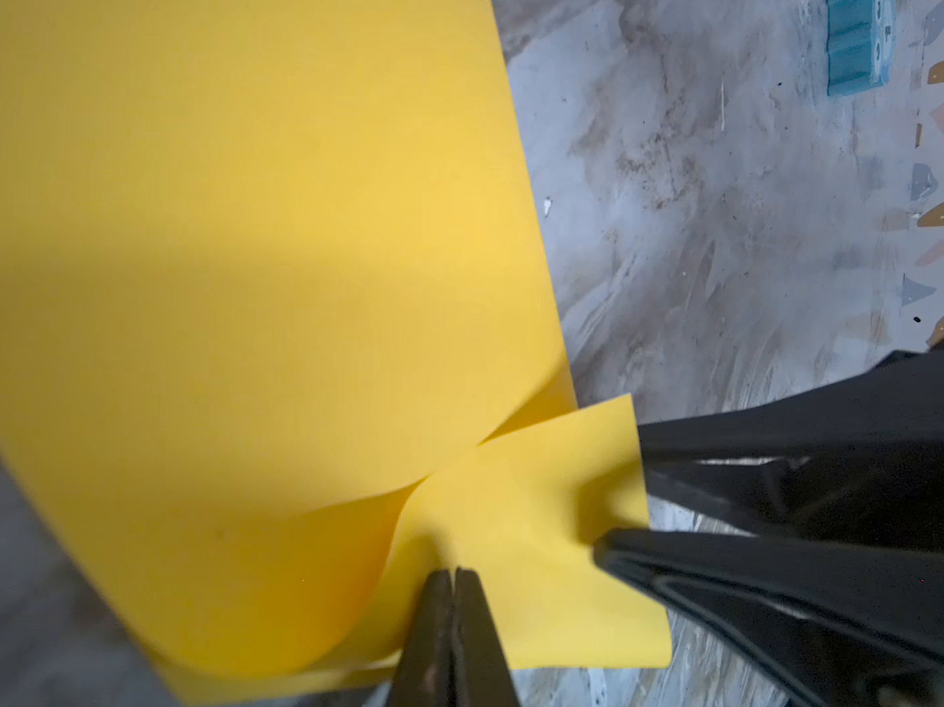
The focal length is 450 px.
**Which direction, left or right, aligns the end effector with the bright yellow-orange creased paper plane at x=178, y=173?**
left

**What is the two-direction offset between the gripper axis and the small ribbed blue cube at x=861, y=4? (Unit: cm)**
right by 21 cm, up by 13 cm

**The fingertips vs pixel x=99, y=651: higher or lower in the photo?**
higher

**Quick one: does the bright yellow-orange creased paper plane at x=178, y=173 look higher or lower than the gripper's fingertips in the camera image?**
higher

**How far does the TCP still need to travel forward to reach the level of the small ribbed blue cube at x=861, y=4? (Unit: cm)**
22 cm

